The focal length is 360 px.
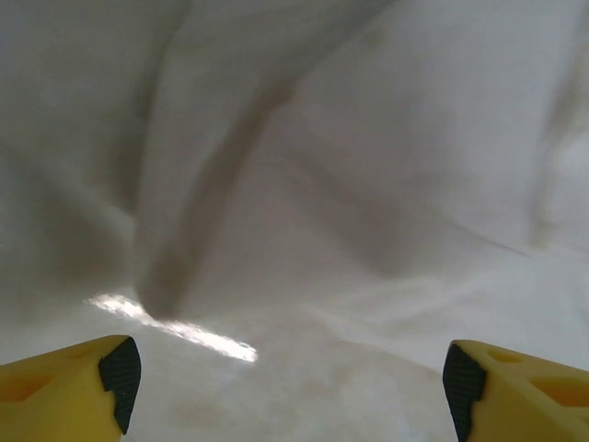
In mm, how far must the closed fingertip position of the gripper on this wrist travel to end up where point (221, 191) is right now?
54

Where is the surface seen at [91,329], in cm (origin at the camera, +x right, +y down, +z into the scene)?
(-6.2, 3.3, 11.2)

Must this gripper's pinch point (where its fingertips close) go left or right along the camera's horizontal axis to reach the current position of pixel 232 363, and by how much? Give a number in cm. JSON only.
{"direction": "left", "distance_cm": 2.2}

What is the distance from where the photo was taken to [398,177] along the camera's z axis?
0.468ft

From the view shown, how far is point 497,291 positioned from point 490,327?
0.03 meters

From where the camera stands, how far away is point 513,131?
0.529 feet

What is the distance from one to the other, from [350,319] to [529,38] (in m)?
0.14

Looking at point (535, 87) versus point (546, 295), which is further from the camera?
point (546, 295)

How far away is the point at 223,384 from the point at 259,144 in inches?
3.67

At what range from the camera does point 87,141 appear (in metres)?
0.10

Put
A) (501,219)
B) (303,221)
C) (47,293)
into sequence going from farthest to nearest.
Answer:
(501,219) > (303,221) > (47,293)

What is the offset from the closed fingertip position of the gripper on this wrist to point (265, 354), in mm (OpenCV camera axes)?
(-10, 18, 51)

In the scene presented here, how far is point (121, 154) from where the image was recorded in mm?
100

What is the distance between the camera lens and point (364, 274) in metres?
0.15

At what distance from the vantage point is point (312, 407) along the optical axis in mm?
167

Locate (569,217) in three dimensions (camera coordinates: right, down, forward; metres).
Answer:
(0.159, -0.004, 0.203)

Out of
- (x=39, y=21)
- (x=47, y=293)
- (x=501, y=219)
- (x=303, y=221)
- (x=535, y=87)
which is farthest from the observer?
(x=501, y=219)

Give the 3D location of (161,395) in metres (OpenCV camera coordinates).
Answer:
(-0.046, 0.063, 0.131)

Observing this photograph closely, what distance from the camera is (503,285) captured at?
0.20 m

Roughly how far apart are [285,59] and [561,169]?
0.534ft

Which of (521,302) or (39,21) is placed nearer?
(39,21)

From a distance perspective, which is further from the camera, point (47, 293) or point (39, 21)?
point (47, 293)

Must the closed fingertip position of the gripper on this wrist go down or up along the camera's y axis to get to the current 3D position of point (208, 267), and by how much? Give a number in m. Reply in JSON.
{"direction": "up", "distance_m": 0.020}

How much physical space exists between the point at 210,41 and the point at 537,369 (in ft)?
0.37

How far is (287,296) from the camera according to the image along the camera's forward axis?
140mm

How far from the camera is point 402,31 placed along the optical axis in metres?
0.12

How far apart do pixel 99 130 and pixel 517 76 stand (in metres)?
0.16
